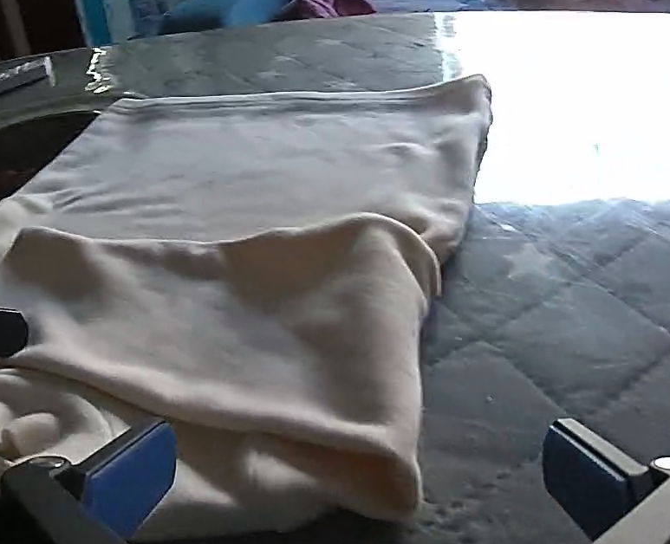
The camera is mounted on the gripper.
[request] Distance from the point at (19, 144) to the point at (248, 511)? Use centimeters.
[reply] ~43.5 cm
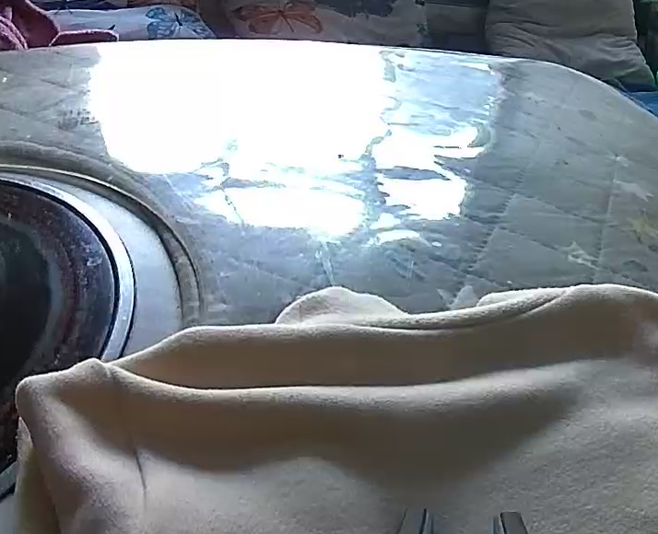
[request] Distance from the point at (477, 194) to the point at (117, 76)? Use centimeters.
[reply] ~27.1 cm
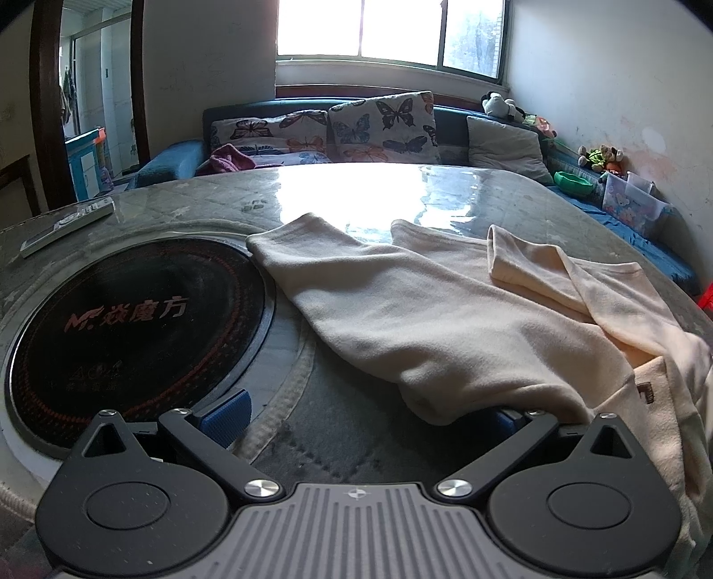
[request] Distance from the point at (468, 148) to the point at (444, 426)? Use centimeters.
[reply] ~213.8 cm
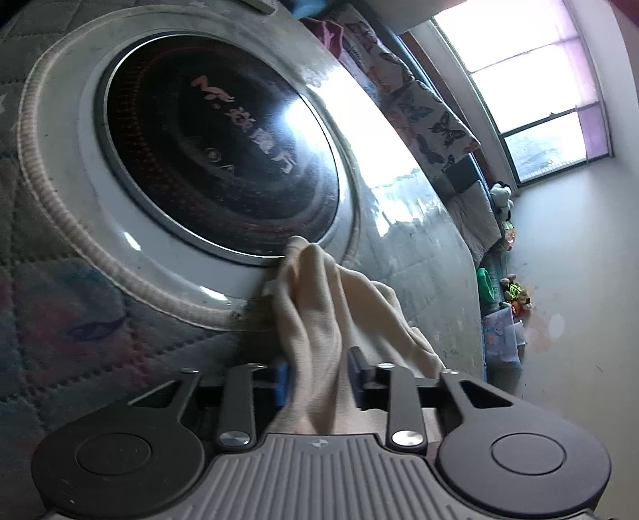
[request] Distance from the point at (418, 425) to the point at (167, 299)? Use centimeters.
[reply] ~12.1 cm
